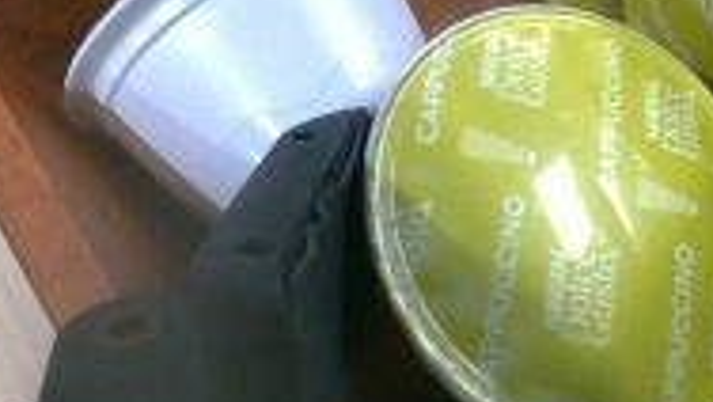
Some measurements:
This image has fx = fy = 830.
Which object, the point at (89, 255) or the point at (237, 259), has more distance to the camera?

The point at (89, 255), I'd say.

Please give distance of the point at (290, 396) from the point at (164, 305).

Around 1.3 centimetres, point to point.

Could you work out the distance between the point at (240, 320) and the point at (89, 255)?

Roughly 2.9 centimetres in a straight line.

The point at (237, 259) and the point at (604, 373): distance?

I get 3.5 centimetres.

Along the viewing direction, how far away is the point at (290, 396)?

It's about 7.4 centimetres away.

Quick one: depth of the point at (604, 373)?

Its depth is about 7.5 centimetres.

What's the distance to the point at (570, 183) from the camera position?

Around 7.9 centimetres.

